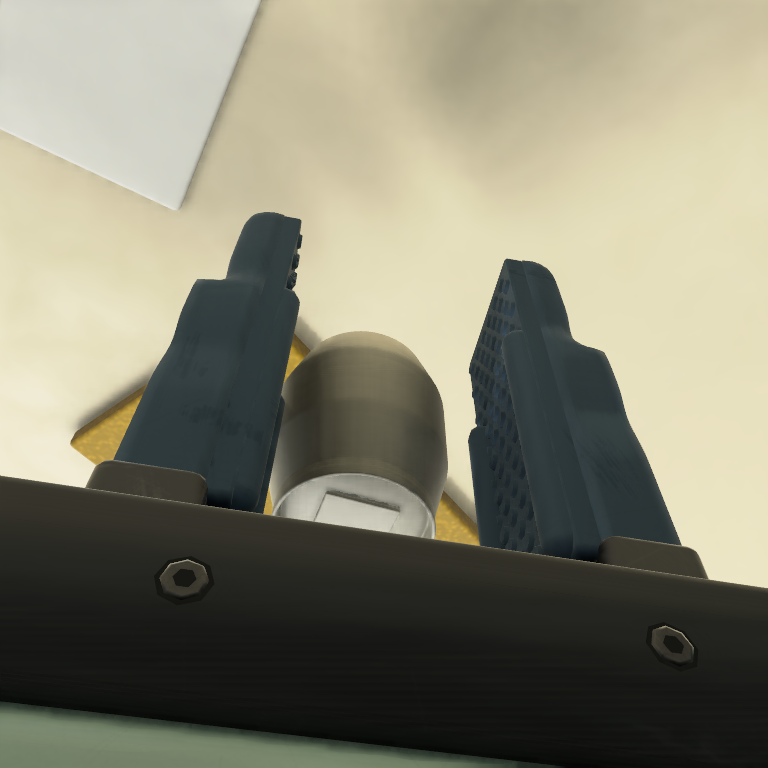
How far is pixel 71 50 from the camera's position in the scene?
0.177 metres

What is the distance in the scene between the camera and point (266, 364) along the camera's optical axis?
0.103m

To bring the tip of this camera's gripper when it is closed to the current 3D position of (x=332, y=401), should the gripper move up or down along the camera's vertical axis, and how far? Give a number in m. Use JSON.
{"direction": "down", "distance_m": 0.021}

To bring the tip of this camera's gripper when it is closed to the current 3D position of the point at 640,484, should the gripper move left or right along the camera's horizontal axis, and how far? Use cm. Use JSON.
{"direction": "right", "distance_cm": 3.3}

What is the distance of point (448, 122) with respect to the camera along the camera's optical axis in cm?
19.0

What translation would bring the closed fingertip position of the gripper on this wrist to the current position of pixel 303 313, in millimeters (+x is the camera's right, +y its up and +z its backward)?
(-26, 4, -73)

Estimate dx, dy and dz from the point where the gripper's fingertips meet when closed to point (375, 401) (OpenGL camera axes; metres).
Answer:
(-0.003, -0.021, 0.020)

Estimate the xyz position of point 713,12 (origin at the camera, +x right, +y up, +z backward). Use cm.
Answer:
(7.9, 8.9, -17.4)

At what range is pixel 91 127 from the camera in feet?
0.618

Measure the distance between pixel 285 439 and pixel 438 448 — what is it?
2.9 centimetres

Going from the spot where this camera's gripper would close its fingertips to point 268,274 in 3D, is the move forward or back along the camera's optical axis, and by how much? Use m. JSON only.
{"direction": "back", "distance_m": 0.030}

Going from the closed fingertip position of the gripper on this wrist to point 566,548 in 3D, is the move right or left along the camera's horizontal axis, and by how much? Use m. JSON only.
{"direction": "right", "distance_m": 0.021}

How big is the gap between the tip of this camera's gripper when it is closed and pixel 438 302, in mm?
72

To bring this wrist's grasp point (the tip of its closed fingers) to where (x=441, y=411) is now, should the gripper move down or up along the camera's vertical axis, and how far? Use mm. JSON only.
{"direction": "down", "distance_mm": 24}

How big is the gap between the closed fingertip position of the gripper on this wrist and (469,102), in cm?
6.7

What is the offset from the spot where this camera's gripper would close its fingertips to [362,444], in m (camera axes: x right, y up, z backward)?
(-0.005, -0.029, 0.026)

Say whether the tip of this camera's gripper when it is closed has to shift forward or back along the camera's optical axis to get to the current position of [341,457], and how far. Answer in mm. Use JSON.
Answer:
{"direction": "back", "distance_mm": 27}

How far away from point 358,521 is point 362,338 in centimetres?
4.0

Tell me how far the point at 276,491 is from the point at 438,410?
0.036 m

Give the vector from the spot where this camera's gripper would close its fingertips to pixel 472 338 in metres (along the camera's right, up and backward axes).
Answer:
(0.027, -0.004, -0.078)
